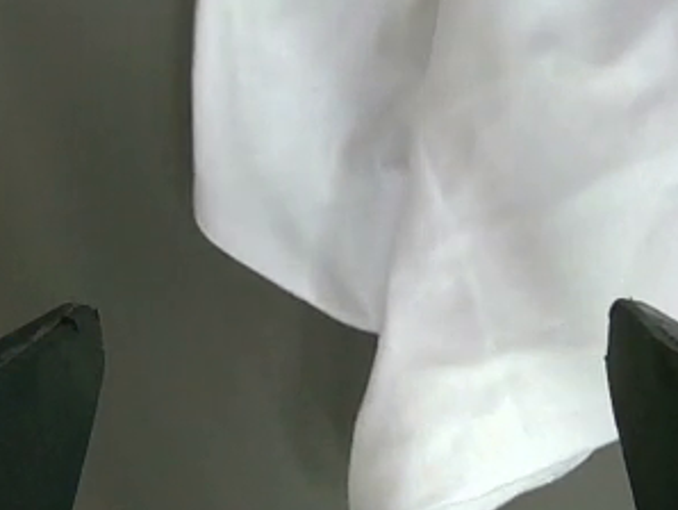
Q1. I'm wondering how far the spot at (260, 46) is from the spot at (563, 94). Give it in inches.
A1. 3.7 in

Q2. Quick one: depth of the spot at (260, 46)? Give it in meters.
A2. 0.267 m

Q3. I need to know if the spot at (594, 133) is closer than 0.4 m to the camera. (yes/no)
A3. Yes

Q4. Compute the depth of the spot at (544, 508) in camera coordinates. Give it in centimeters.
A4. 30.7 cm

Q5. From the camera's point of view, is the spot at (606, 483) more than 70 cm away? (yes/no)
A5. No

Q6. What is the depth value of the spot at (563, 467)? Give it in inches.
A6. 10.4 in

